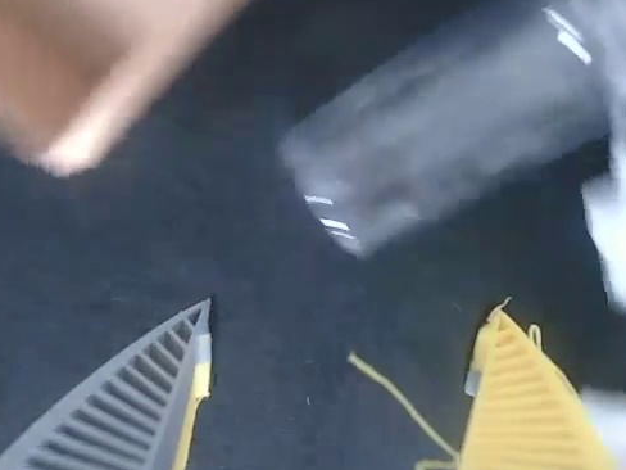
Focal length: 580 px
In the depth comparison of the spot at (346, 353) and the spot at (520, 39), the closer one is the spot at (520, 39).
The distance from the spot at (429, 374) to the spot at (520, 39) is 13.0 centimetres.
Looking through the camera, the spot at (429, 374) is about 23.9 centimetres away.
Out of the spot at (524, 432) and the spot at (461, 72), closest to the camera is the spot at (524, 432).
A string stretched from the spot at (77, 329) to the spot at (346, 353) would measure 10.4 centimetres.
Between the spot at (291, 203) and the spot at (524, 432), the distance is 12.2 centimetres.
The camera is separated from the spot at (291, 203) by 20.2 centimetres.
